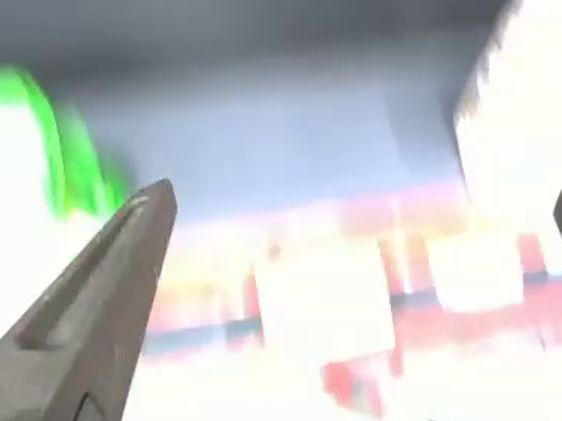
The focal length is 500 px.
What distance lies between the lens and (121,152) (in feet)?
1.203

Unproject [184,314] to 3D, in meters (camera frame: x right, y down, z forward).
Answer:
(-0.064, 0.070, 0.343)

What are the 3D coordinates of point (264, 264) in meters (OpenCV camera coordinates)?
(-0.010, 0.036, 0.335)

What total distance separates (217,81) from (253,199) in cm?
10.8

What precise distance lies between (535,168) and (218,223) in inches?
8.13

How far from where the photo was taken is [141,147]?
36.8cm

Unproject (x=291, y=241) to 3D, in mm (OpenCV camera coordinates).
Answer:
(8, 21, 331)

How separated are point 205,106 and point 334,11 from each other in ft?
0.461

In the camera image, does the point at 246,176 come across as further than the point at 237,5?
No

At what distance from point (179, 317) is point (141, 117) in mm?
149

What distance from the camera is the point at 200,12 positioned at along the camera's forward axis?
16.66 inches

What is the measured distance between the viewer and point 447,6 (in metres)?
0.420

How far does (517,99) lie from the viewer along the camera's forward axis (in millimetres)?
277

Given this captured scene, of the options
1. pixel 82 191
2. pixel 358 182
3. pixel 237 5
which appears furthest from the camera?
pixel 237 5

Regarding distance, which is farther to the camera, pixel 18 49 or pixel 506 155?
pixel 18 49

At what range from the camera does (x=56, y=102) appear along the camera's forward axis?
39.0 cm

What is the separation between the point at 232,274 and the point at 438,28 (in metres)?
0.266

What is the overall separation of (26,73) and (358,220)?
10.94 inches

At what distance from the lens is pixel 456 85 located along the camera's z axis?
38.4 centimetres

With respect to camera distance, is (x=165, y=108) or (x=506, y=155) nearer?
(x=506, y=155)

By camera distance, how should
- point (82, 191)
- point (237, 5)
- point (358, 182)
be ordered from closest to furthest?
point (82, 191) < point (358, 182) < point (237, 5)

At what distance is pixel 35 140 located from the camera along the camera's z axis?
0.841 ft

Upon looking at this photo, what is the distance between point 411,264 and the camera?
0.345 m
